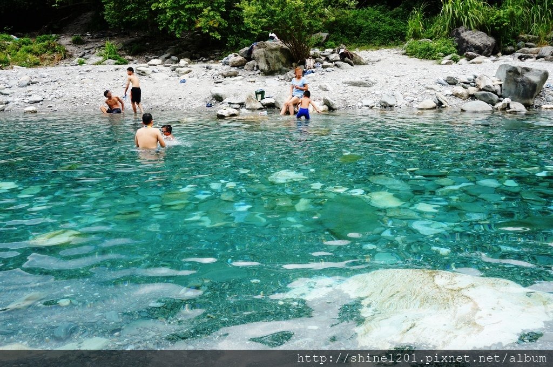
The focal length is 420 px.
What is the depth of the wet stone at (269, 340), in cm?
241.8
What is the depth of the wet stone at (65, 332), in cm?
252.5
